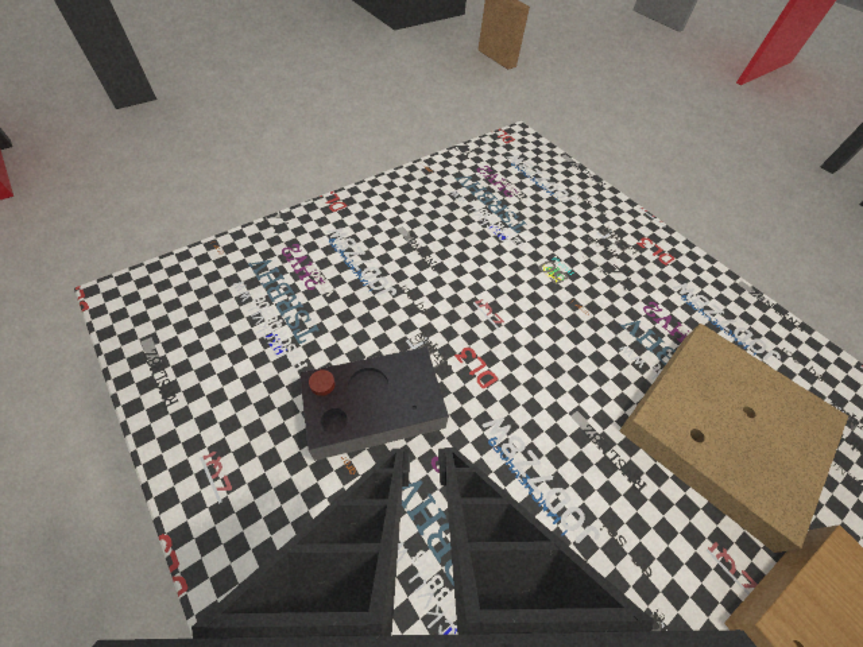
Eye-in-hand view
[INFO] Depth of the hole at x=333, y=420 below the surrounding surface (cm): 1.3
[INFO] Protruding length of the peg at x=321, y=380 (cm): 0.8
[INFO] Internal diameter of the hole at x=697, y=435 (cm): 1.3
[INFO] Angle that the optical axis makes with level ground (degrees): 56
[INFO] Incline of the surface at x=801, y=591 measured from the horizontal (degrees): 0
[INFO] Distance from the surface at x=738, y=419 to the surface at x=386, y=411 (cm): 31.9
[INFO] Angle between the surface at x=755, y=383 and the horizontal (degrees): 0
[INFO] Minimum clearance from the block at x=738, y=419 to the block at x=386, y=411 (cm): 16.5
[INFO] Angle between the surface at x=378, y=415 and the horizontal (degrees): 0
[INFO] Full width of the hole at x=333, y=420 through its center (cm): 2.2
